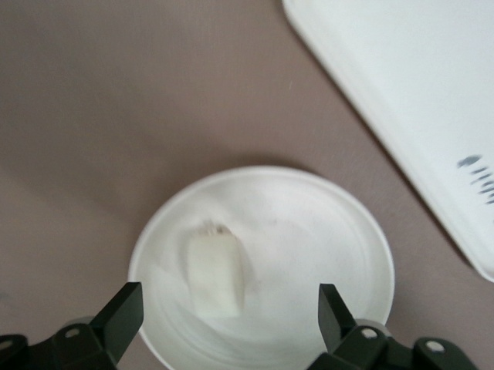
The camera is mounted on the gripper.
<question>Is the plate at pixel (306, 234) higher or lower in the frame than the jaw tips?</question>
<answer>The plate at pixel (306, 234) is higher in the frame.</answer>
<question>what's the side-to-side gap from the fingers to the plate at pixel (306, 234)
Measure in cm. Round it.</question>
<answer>Probably 5 cm to the right.</answer>
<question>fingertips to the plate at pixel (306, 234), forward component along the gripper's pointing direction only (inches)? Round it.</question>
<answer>Close to 3 in.</answer>
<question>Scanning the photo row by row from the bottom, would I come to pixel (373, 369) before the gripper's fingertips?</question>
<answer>Yes.</answer>
